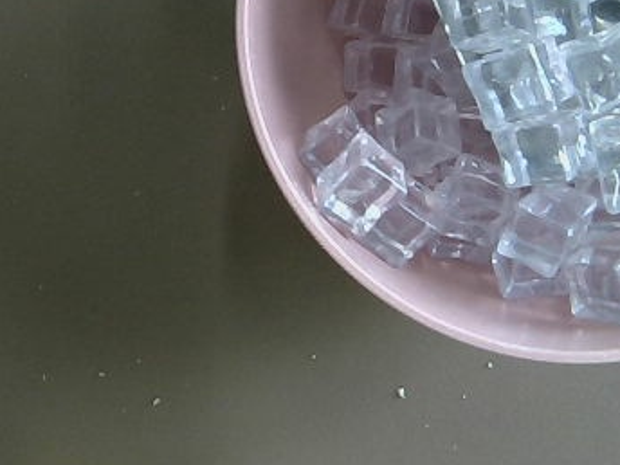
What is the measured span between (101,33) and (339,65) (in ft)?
0.327

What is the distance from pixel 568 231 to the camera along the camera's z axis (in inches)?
10.62

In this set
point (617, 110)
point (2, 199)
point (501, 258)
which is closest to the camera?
point (617, 110)

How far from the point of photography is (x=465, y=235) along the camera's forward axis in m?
0.295

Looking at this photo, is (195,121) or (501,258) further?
(195,121)

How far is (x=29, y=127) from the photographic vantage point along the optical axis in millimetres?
334

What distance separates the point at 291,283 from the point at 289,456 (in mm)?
69

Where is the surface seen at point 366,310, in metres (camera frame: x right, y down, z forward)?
(0.023, 0.032, 0.347)

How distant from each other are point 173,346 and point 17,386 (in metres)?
0.065

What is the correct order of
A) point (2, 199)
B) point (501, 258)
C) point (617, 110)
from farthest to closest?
point (2, 199)
point (501, 258)
point (617, 110)

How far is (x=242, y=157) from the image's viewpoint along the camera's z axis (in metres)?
0.341

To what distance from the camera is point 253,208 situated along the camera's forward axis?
342 millimetres

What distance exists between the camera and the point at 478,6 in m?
0.259

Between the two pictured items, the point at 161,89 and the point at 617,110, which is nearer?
the point at 617,110

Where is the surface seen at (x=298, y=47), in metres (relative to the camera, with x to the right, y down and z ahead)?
(-0.004, -0.068, 0.303)

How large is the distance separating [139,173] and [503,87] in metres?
0.153

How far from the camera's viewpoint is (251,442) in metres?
0.346

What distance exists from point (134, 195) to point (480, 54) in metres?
0.153

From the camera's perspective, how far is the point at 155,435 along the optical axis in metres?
0.343

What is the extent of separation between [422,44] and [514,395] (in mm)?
151

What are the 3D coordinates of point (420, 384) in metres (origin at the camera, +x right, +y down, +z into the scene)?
(0.045, 0.061, 0.350)

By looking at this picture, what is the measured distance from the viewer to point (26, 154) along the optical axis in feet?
1.098

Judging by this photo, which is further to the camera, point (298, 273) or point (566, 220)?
point (298, 273)
